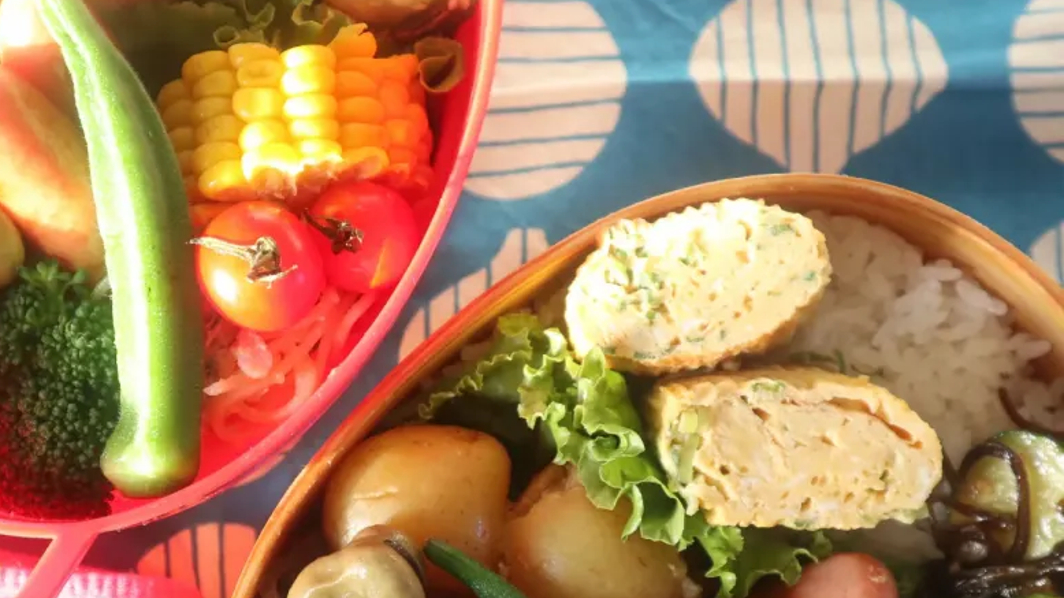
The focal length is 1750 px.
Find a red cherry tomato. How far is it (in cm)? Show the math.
Position in the image: (260, 266)
Opposite edges: (220, 214), (301, 319)
Size in the image = sqrt((301 - 220)**2 + (319 - 214)**2) = 133 px
Physical size ~ 2.1 cm
Distance = focal length * physical size / size in the image = 1750 * 2.1 / 133 = 27.6 cm
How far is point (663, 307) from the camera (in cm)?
27.4
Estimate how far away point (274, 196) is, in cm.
28.7
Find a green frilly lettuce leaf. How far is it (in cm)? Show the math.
Position in the image: (603, 449)
Opposite edges: (472, 351), (792, 580)
Size in the image = sqrt((792 - 472)**2 + (580 - 351)**2) = 393 px
Physical size ~ 6.3 cm
Distance = focal length * physical size / size in the image = 1750 * 6.3 / 393 = 28.1 cm
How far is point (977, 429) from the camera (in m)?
0.300
